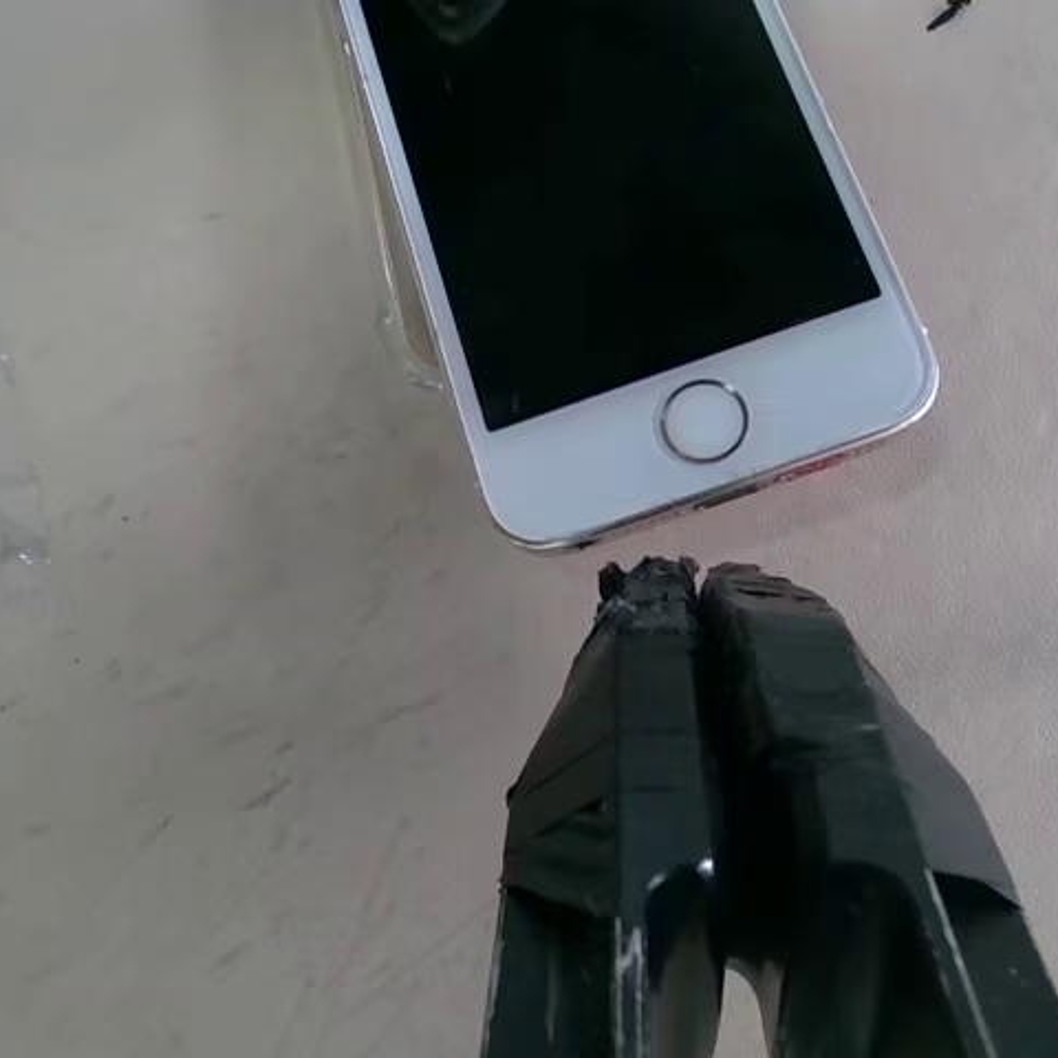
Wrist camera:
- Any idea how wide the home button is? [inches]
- Probably around 0.4 in.
